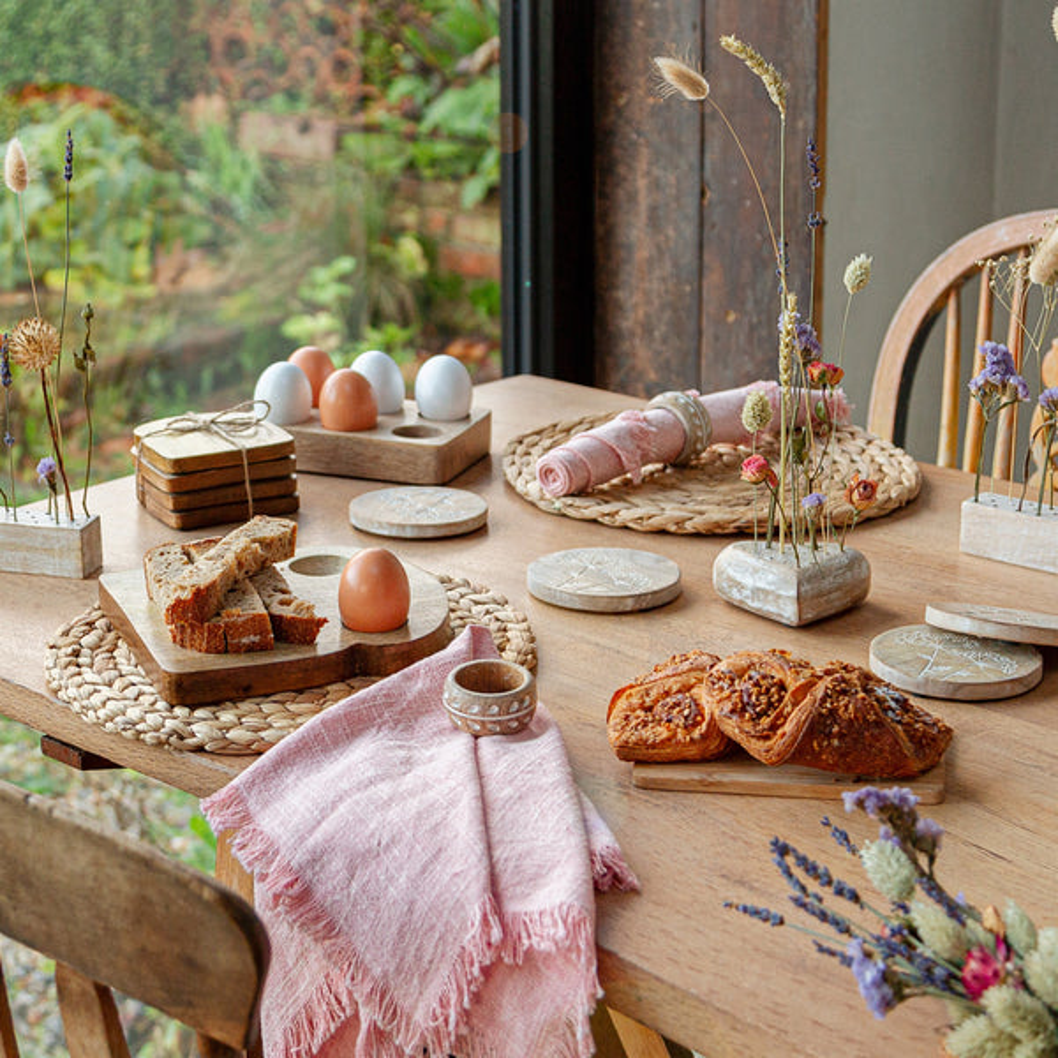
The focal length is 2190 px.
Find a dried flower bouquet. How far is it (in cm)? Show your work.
Position in the image: (803, 464)
Edges: (750, 46), (813, 618)
Size in pixels = √((813 − 750)² + (618 − 46)²) = 575 px
True size ≈ 39.0 cm
Depth = focal length × true size / size in pixels = 2190 × 39.0 / 575 = 148.5 cm
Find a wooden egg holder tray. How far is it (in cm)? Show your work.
Position in the image: (283, 656)
Edges: (127, 642), (448, 625)
Size in pixels = √((448 − 127)² + (642 − 625)²) = 321 px
True size ≈ 20.4 cm
Depth = focal length × true size / size in pixels = 2190 × 20.4 / 321 = 139.2 cm
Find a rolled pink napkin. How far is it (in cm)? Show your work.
Position in the image: (667, 436)
Edges: (536, 471), (840, 390)
Size in pixels = √((840 − 536)² + (471 − 390)²) = 315 px
True size ≈ 25.3 cm
Depth = focal length × true size / size in pixels = 2190 × 25.3 / 315 = 175.9 cm
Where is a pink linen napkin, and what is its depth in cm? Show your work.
Position in the image: (422, 880)
Edges: (320, 715), (528, 1053)
Size in pixels = √((528 − 320)² + (1053 − 715)²) = 397 px
True size ≈ 21.5 cm
Depth = focal length × true size / size in pixels = 2190 × 21.5 / 397 = 118.6 cm
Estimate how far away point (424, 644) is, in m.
1.407
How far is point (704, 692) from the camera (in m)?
1.290
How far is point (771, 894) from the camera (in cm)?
116.8
